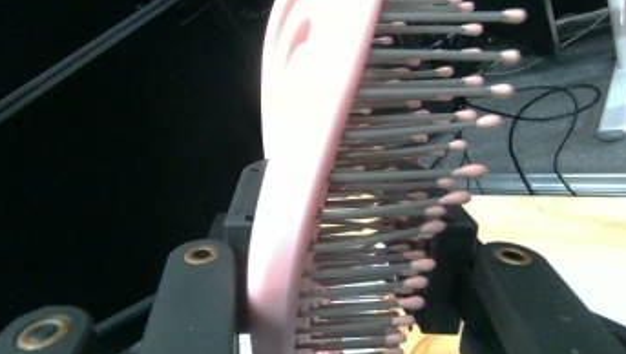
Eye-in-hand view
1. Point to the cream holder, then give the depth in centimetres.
I can't spot any cream holder.
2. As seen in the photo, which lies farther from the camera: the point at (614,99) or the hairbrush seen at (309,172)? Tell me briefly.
It's the point at (614,99).
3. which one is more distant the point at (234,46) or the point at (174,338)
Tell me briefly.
The point at (234,46) is the more distant one.
